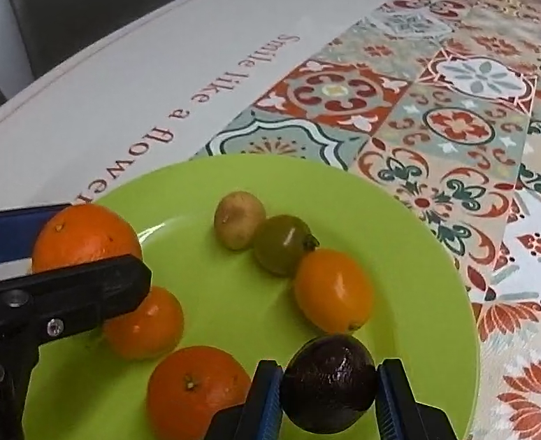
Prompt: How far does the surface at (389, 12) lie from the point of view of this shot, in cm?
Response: 45.6 centimeters

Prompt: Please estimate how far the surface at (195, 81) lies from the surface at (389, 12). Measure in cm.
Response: 25.3 centimeters

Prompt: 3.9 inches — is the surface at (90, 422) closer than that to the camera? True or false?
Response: false

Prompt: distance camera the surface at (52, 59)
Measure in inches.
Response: 31.2 inches

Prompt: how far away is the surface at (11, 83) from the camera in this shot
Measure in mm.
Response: 797 millimeters

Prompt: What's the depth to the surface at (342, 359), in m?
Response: 0.107 meters

